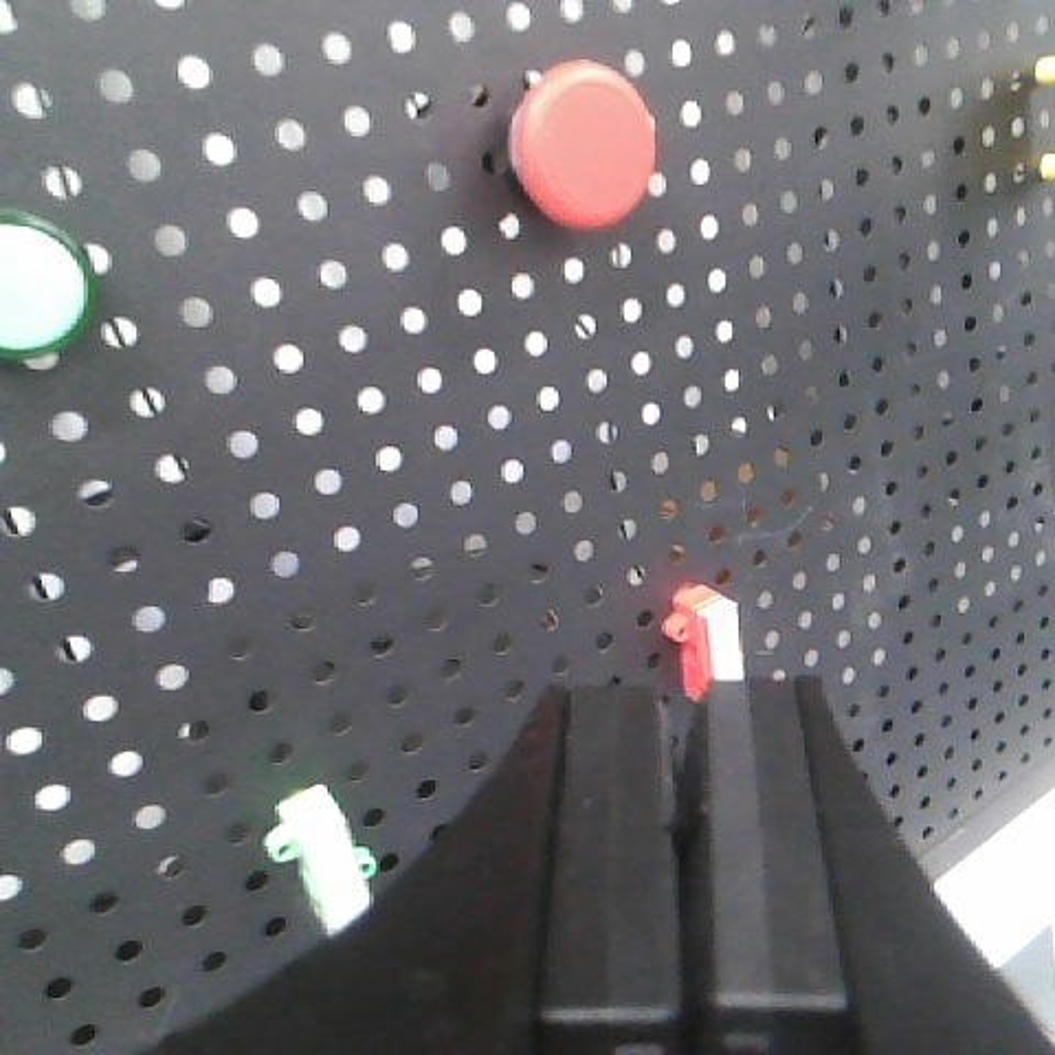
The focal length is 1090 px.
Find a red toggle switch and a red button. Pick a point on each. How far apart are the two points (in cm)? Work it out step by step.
Red toggle switch: at (704, 636), depth ≈ 32.9 cm
Red button: at (581, 141), depth ≈ 25.8 cm
Difference across the image ≈ 13.1 cm
Depth difference = 32.9 - 25.8 = 7.1 cm
Straight-line distance = √(difference across the image² + depth difference²) = √(13.1² + 7.1²) = 14.9 cm
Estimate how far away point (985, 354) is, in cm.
39.7
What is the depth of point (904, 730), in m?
0.424
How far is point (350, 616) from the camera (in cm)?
27.9
